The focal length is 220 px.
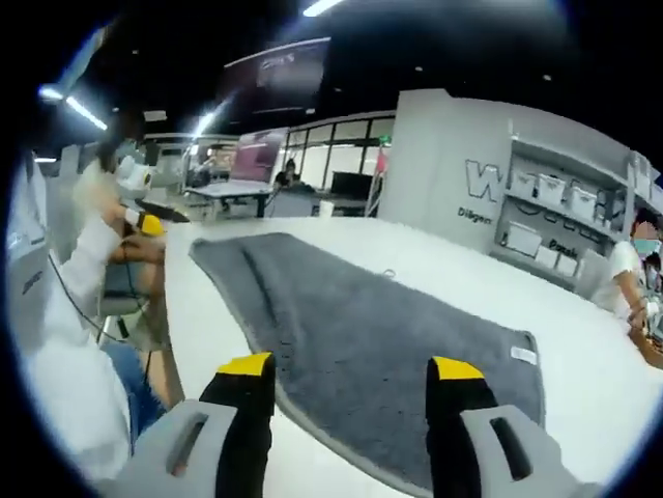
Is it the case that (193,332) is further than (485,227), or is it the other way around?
(485,227)

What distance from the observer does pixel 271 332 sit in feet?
0.799

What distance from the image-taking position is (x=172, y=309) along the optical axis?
0.238 meters

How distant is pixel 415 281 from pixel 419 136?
2.864 meters

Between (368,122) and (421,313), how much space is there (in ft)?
14.844

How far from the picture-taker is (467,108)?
2076mm

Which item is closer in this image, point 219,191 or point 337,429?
point 337,429

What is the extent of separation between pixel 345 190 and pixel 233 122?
137.46 inches

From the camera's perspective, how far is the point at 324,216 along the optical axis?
106.4cm

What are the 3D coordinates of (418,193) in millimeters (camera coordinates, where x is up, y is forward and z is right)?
(884, 2782, 1020)

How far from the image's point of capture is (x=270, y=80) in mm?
625

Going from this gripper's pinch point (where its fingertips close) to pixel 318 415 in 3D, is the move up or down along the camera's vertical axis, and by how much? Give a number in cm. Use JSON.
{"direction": "down", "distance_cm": 7.6}

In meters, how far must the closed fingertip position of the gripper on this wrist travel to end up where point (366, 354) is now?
0.118

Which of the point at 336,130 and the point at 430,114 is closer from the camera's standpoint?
the point at 430,114

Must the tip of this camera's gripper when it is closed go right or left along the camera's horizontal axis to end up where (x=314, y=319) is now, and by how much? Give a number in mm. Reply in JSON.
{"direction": "left", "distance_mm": 50}

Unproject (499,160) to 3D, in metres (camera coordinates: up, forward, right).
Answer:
(1.204, 1.987, 1.923)

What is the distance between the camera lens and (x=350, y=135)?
418.7 cm

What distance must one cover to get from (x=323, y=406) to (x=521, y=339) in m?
0.344

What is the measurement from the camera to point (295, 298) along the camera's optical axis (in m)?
0.330

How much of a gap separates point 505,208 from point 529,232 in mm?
566

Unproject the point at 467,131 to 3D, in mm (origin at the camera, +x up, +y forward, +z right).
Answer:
(1663, 2177, 1629)

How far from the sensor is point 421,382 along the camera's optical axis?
19.7 cm

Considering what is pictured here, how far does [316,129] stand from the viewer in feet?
15.973

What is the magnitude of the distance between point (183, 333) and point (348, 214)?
2990 millimetres

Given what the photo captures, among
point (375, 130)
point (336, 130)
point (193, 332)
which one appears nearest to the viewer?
point (193, 332)

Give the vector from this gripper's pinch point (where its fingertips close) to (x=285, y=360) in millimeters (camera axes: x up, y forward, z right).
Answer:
(-50, 76, -71)

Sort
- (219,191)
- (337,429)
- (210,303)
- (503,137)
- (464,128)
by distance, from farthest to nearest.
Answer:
(464,128)
(503,137)
(219,191)
(210,303)
(337,429)
